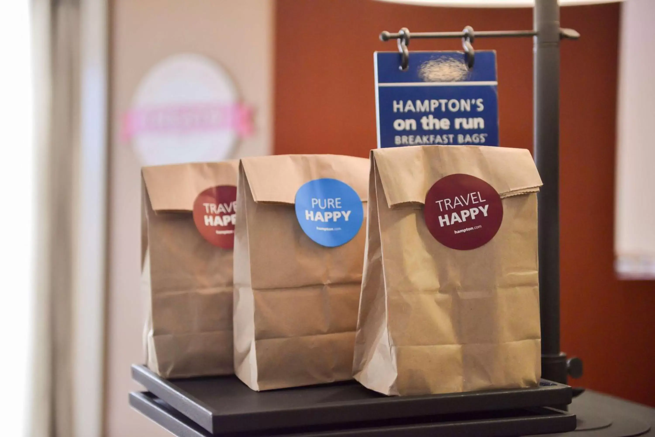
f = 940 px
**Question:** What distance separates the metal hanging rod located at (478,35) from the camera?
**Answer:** 883 millimetres

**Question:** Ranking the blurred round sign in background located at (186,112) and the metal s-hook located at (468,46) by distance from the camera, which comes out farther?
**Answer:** the blurred round sign in background

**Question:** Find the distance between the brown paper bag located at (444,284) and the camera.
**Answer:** 787 millimetres

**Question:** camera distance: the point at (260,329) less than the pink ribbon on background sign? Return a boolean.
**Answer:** true

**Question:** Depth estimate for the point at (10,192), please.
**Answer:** 1934 millimetres

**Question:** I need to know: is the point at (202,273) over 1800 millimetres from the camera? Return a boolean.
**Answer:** false

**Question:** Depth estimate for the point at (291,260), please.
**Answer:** 842 millimetres

